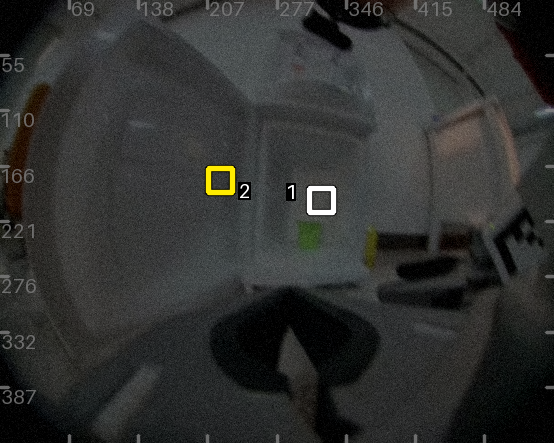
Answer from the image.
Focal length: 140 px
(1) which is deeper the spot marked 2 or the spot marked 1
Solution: the spot marked 1
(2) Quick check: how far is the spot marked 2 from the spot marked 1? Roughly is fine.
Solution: 343 mm
